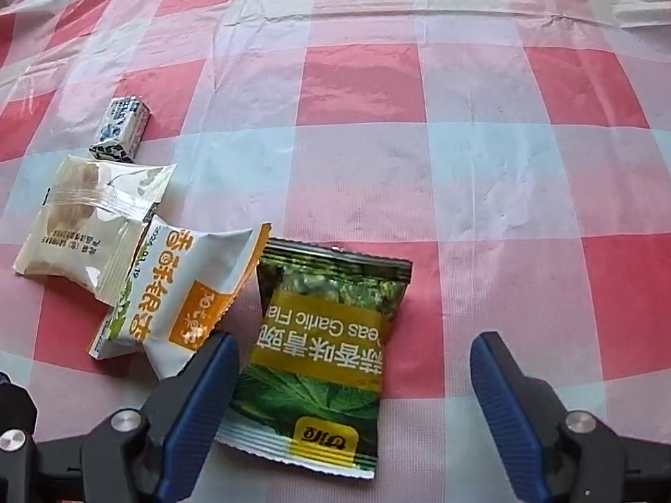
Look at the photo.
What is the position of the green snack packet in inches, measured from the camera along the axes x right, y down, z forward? -0.6, 2.0, 4.6
